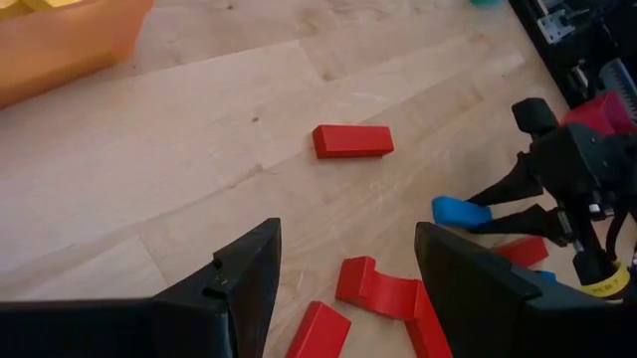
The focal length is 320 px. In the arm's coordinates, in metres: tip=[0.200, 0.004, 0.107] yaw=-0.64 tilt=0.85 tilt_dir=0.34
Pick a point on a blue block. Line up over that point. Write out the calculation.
Blue block: pixel (456, 213)
Where the gripper would land: (235, 263)
Offset right in the image ≈ 0.213 m
Offset up in the image ≈ 0.056 m
Image right, in the arm's axes = (cos(yaw), sin(yaw)) = (cos(-0.64), sin(-0.64)) = (0.802, -0.597)
Image up, in the arm's axes = (-sin(yaw), cos(yaw)) = (0.597, 0.802)
Move = offset right × image right + offset up × image up = 0.213 × (0.802, -0.597) + 0.056 × (0.597, 0.802) = (0.204, -0.082) m
New position = tip + move = (0.200, 0.004) + (0.204, -0.082) = (0.404, -0.078) m
Distance to move = √(0.204² + (-0.082)²) = 0.220 m
Lined up to begin with (within 0.02 m)? 0.220 ≥ 0.02, so no
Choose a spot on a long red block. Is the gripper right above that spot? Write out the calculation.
Long red block: pixel (525, 252)
Where the gripper would land: (235, 263)
Offset right in the image ≈ 0.321 m
Offset up in the image ≈ 0.024 m
Image right, in the arm's axes = (cos(yaw), sin(yaw)) = (cos(-0.64), sin(-0.64)) = (0.802, -0.597)
Image up, in the arm's axes = (-sin(yaw), cos(yaw)) = (0.597, 0.802)
Move = offset right × image right + offset up × image up = 0.321 × (0.802, -0.597) + 0.024 × (0.597, 0.802) = (0.272, -0.172) m
New position = tip + move = (0.200, 0.004) + (0.272, -0.172) = (0.472, -0.168) m
Distance to move = √(0.272² + (-0.172)²) = 0.322 m
Lined up (within 0.02 m)? 0.322 ≥ 0.02, so no
